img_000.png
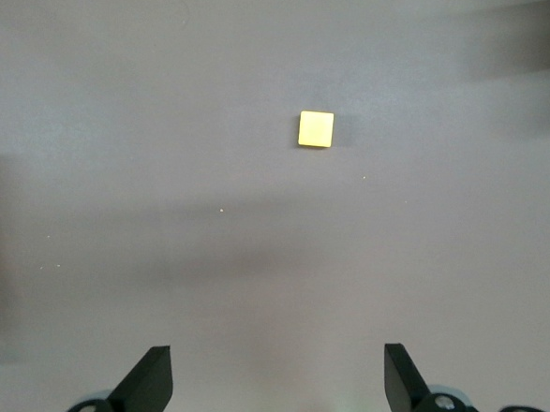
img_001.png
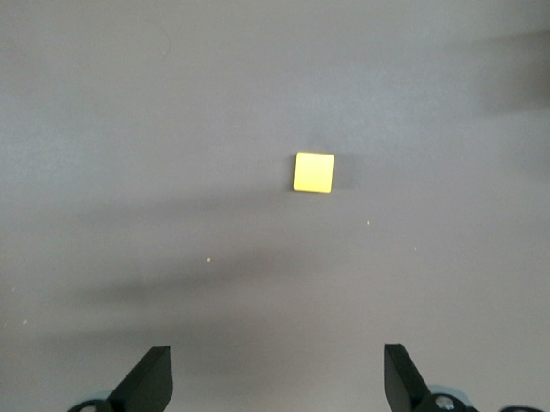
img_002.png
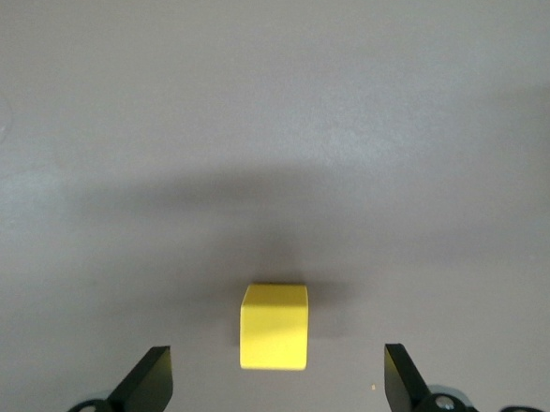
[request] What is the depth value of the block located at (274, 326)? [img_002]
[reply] ~264 mm.
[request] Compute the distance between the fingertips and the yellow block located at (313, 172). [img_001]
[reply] ~337 mm.
